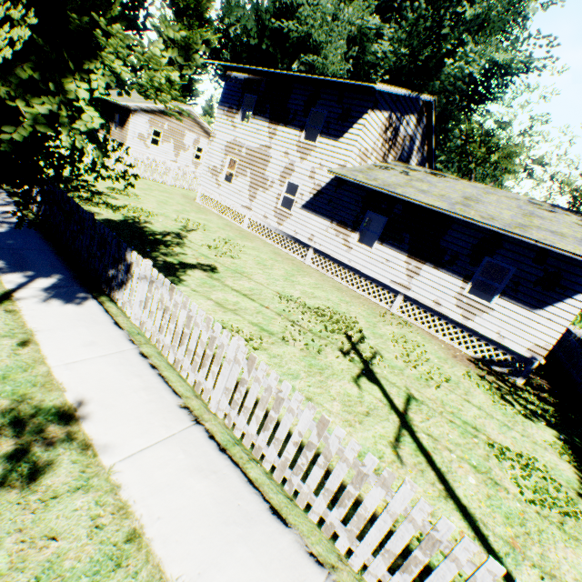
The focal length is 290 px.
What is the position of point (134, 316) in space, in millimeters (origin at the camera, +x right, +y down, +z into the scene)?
(-2950, 470, 5473)

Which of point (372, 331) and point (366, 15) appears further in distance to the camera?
point (366, 15)

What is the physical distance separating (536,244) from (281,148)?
40.0ft

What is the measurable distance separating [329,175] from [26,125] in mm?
13092

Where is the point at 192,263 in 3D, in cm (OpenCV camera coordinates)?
(-323, -91, 952)

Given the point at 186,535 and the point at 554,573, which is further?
the point at 554,573

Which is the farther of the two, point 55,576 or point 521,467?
point 521,467

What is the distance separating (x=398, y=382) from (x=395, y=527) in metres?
3.87

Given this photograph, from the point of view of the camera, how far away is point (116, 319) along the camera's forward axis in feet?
17.5

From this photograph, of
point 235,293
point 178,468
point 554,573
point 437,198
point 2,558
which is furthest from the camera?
point 437,198

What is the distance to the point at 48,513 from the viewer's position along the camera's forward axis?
255cm

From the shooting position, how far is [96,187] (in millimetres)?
13898

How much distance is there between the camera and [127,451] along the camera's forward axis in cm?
328

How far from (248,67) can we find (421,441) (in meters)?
17.9

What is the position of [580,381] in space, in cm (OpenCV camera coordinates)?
(1236, 386, 1241)

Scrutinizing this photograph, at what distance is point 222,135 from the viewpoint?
59.7 feet

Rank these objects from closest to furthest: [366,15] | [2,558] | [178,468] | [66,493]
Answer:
[2,558], [66,493], [178,468], [366,15]

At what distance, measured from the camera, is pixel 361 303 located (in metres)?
12.4

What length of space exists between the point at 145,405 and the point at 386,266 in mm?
11131

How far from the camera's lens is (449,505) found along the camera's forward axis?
437cm

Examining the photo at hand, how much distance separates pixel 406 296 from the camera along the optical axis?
1248cm

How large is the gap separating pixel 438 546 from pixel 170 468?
2.77 m

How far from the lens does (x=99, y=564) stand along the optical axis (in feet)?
7.82
